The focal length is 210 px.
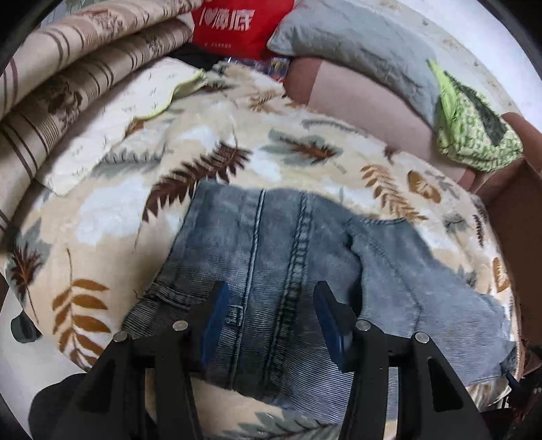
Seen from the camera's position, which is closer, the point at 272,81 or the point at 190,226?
the point at 190,226

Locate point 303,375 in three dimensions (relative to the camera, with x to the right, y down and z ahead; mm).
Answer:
(20, 96, 102)

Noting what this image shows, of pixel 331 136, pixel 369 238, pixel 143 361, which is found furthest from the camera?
pixel 331 136

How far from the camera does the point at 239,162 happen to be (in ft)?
0.92

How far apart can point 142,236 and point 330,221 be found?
0.17m

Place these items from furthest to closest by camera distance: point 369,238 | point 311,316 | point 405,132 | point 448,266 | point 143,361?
point 405,132 > point 448,266 > point 369,238 > point 311,316 > point 143,361

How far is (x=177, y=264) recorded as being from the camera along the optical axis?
0.15m

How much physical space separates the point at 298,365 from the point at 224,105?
0.37 metres

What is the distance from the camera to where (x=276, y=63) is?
512mm

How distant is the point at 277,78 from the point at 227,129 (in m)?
0.41

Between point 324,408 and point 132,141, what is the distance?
0.40m

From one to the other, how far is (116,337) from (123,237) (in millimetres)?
136

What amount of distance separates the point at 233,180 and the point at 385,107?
1.820ft

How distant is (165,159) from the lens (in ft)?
0.68

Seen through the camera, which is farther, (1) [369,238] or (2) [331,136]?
(2) [331,136]

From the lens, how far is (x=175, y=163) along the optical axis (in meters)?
0.21

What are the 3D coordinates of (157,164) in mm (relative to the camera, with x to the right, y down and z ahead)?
(-146, -74, 235)

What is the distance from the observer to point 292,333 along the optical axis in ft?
0.40

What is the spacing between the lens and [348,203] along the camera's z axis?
10.92 inches

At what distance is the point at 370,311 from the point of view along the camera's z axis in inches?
5.85

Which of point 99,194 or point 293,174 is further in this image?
point 293,174

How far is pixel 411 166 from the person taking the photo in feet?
1.52

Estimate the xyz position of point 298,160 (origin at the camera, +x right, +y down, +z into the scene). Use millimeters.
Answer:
(44, -95, 319)
